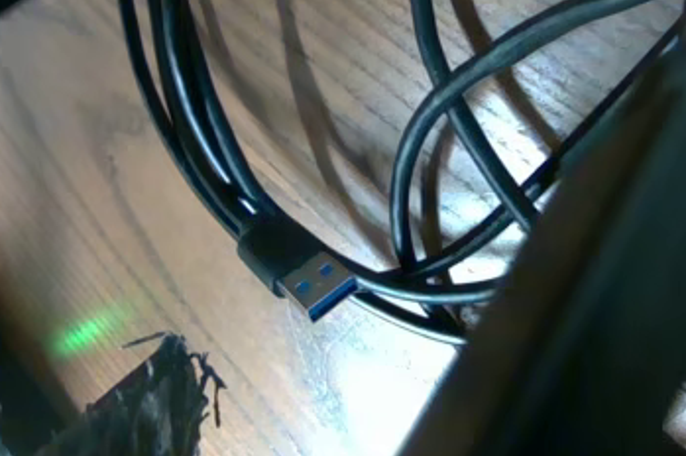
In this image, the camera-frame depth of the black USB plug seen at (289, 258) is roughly 138 millimetres.
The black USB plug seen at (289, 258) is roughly 14 millimetres across.
